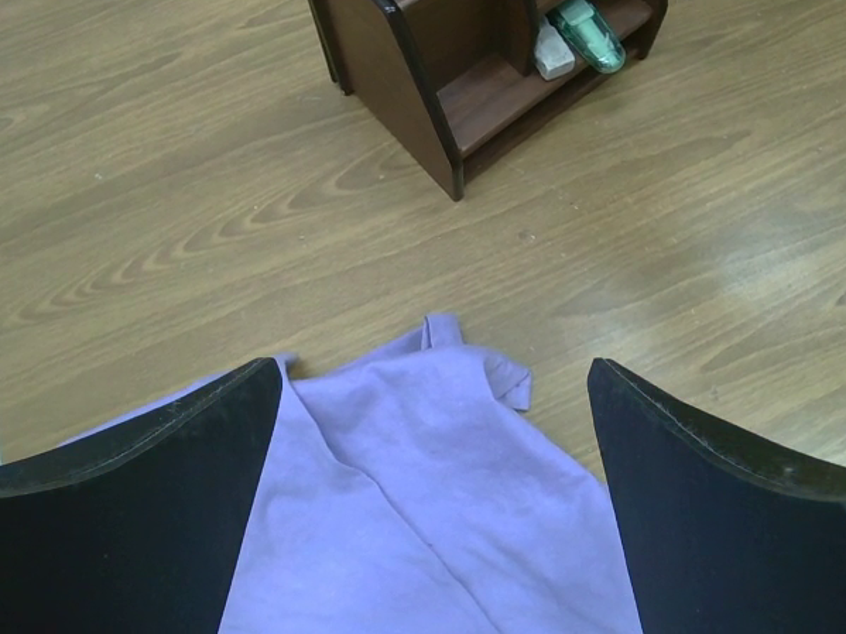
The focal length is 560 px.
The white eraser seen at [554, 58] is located 10 in from the end effector's fingertips.
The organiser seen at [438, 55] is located 9 in from the end effector's fingertips.
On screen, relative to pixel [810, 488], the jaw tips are higher.
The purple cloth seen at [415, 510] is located 7 in from the end effector's fingertips.
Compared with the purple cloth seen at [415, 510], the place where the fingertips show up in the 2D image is higher.
